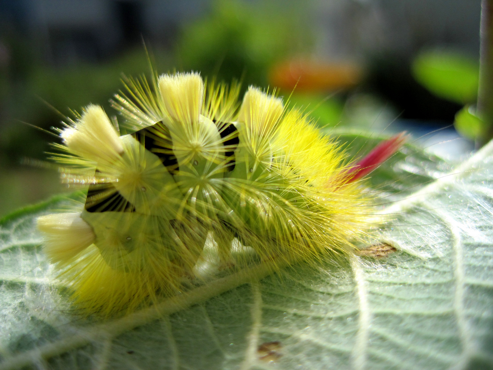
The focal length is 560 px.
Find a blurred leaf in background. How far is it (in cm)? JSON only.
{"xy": [469, 123], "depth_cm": 16.3}
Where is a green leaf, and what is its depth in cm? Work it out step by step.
Location: (447, 75)
Edge pixels: (413, 60), (477, 88)
Size in pixels = √((477 − 413)² + (88 − 60)²) = 70 px
Real size ≈ 2.6 cm
Depth = focal length × real size / size in pixels = 560 × 2.6 / 70 = 20.8 cm
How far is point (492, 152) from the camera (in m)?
0.138
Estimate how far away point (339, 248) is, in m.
0.122
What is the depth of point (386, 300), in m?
0.100
